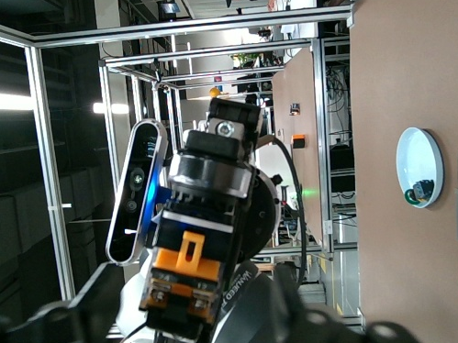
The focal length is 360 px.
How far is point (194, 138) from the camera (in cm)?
24.5
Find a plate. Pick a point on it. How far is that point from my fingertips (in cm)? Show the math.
Where the fingertips would meet: at (198, 280), depth ≈ 16.4 cm
Plate: at (419, 165), depth ≈ 80.6 cm
Forward = object depth − fingertip depth = 80.6 − 16.4 = 64.2 cm
Right of the fingertips ≈ 46.3 cm
Down from the fingertips ≈ -2.6 cm
Total distance = √(forward² + right² + down²) = √(64.2² + 46.3² + (-2.6)²) = 79.2 cm
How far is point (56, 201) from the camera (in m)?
1.385
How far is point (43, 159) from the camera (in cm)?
136.1
